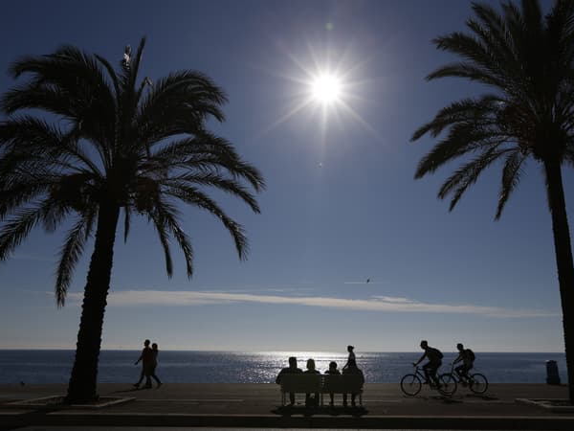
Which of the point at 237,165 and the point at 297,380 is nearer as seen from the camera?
the point at 297,380

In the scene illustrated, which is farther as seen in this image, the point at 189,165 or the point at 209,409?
the point at 189,165

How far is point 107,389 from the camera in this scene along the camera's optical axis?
19.7 m

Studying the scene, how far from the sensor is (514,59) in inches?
580

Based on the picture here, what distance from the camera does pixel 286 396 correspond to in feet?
56.6

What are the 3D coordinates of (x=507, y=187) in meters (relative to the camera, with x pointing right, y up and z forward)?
(7.61, 0.97, 18.17)

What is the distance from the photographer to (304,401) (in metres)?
15.6

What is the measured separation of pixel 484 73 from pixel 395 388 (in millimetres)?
11552

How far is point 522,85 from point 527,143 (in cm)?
170

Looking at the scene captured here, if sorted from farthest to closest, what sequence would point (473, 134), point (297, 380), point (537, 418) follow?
point (473, 134) → point (297, 380) → point (537, 418)

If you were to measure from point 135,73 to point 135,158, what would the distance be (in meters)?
2.68

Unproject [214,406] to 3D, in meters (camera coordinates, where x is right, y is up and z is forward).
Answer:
(-1.74, -4.63, 13.23)

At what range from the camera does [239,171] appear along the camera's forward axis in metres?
16.1

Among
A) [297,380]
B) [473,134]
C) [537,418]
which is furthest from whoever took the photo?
[473,134]

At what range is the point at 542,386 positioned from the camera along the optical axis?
68.2 ft

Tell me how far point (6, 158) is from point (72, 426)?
719cm

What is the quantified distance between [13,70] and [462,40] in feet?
40.1

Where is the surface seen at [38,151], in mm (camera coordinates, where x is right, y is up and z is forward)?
(-6620, 1701, 14879)

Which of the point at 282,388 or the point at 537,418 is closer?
the point at 537,418

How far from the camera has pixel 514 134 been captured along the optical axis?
15.4 metres

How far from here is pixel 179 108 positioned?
15160mm

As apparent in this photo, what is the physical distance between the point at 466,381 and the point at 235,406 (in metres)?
8.67

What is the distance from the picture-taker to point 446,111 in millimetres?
16328
